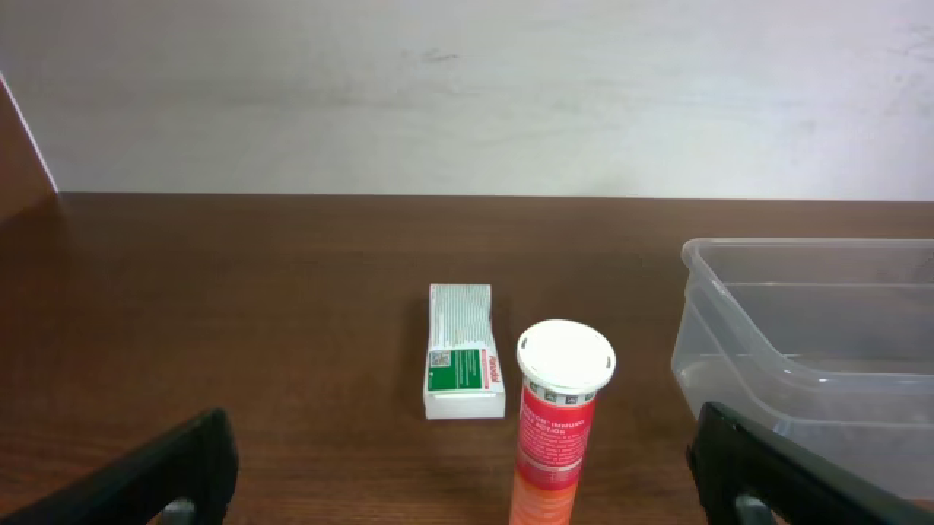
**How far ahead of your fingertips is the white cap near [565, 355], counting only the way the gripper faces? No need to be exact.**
0.06 m

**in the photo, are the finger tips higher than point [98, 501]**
yes

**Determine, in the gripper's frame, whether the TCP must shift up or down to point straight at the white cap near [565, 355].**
down

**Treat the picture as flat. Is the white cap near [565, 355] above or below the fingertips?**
above

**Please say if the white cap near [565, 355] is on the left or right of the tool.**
right

